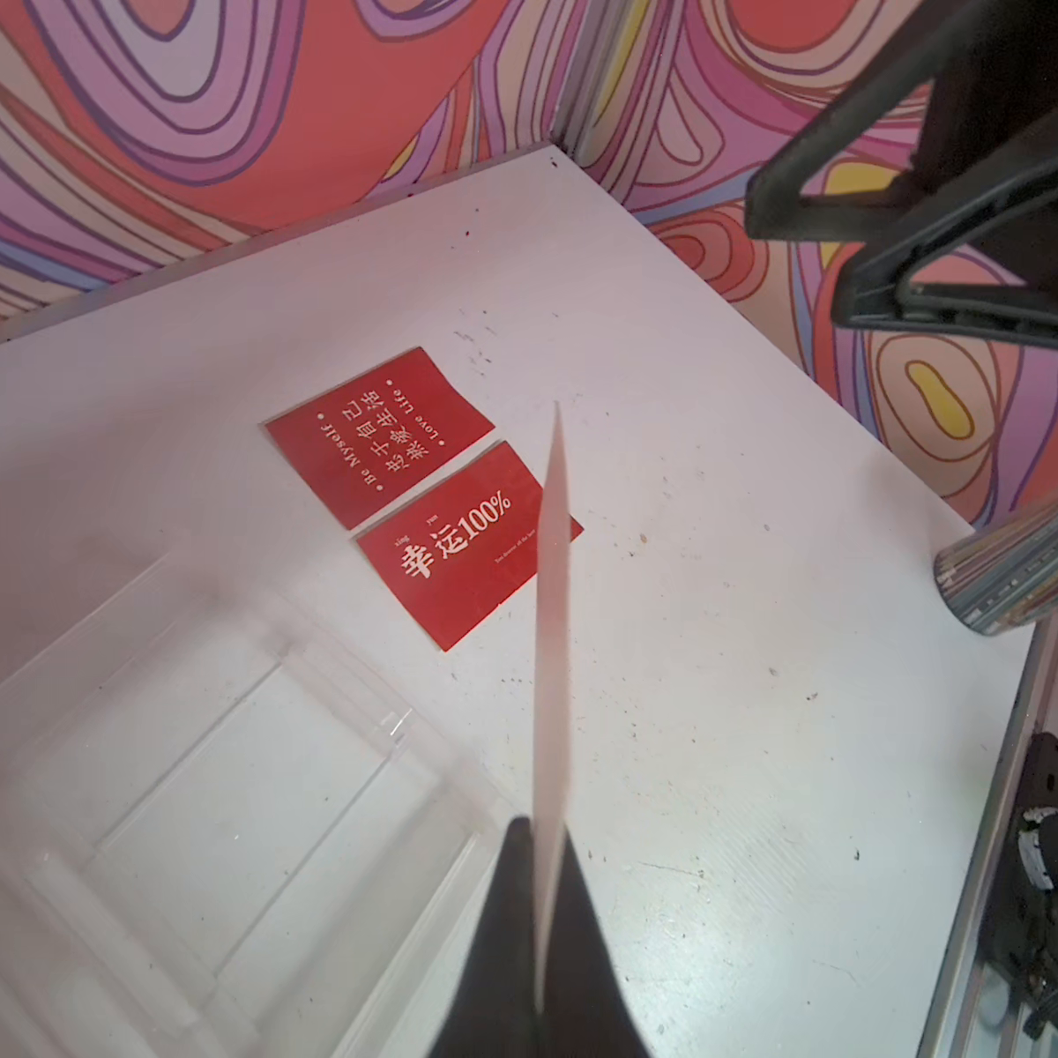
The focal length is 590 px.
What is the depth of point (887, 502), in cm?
58.8
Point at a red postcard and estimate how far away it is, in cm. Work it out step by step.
Position in the image: (367, 438)
Edge pixels: (304, 480), (446, 380)
Span in pixels = √((446 − 304)² + (480 − 380)²) = 174 px
True span ≈ 14.0 cm
Distance = focal length × true span / span in pixels = 590 × 14.0 / 174 = 47.5 cm
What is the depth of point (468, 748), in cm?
36.1
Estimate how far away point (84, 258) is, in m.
0.430
